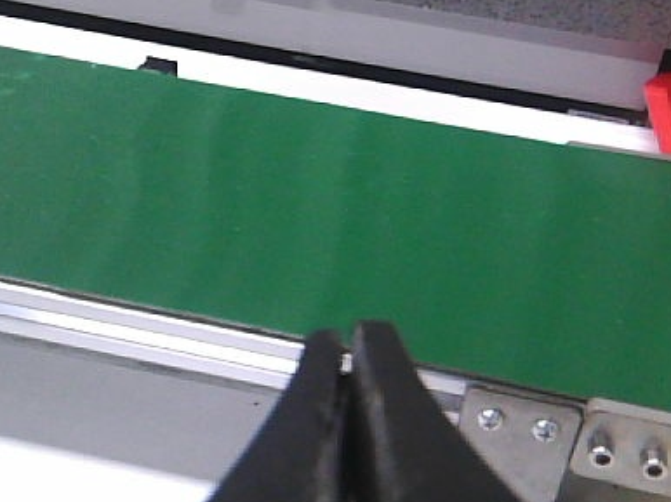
Looking down the gripper's axis, the fingertips are behind the green conveyor belt at (565,268) by 167 millimeters.
With respect to the gripper tips, the lateral displacement of the green conveyor belt at (565,268) is 73 millimeters to the right.
